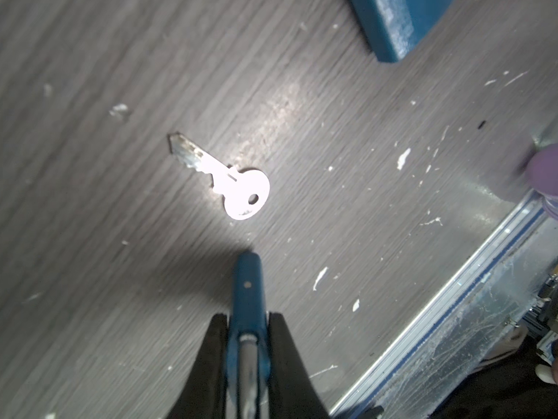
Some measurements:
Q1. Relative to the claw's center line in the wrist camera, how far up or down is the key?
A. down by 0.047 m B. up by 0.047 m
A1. B

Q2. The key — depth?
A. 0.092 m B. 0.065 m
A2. A

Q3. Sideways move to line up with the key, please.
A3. right by 0.001 m

